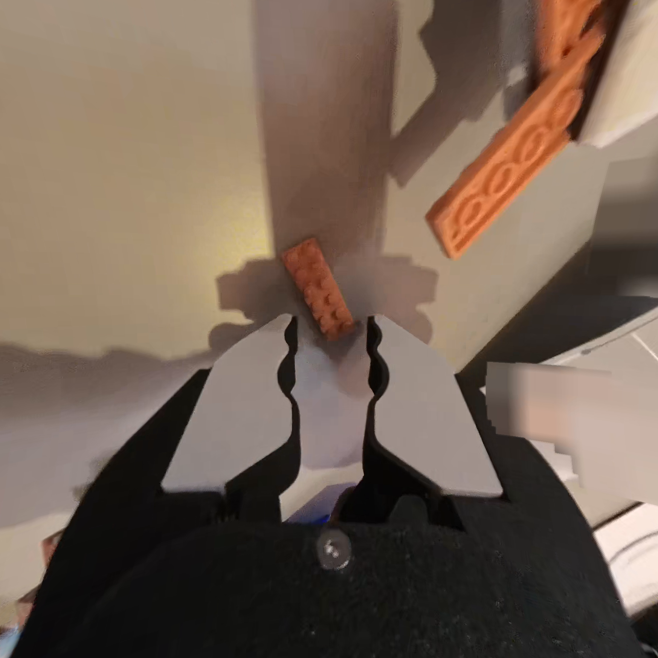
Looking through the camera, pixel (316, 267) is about five inches away.
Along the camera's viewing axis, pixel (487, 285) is six inches out.
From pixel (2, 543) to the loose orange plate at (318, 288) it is ten inches.
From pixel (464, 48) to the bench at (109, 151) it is five inches.
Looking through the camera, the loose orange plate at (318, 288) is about five inches away.
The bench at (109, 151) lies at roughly four inches from the camera.
